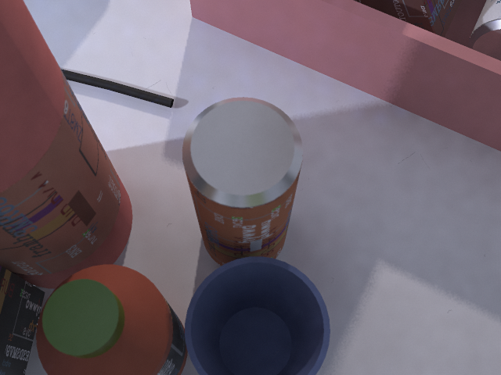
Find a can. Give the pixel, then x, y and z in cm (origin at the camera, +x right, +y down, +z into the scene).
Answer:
[243,176], at (-0.3, -0.4, 25.6)

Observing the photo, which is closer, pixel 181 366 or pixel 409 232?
pixel 181 366

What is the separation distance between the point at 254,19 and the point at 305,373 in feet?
0.782

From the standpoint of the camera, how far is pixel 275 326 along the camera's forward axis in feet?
1.188

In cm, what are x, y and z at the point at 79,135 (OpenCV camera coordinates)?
(-7.5, -2.3, 26.6)

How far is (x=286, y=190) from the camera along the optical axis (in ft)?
0.848

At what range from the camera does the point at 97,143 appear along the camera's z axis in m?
0.303

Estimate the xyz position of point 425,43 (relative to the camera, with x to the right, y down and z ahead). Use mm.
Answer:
(101, -84, 349)

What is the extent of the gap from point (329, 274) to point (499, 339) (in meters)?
0.108

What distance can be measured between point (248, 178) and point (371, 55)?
0.169m

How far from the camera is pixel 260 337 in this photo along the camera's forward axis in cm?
36.0

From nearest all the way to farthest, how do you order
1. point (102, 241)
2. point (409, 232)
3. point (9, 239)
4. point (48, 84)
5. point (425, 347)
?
point (48, 84), point (9, 239), point (102, 241), point (425, 347), point (409, 232)

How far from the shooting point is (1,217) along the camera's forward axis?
0.815 feet

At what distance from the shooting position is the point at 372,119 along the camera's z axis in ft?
1.363

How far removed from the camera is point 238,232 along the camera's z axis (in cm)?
29.1

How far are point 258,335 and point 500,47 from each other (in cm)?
23.9

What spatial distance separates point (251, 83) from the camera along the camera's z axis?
425 mm

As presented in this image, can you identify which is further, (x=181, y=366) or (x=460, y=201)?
(x=460, y=201)
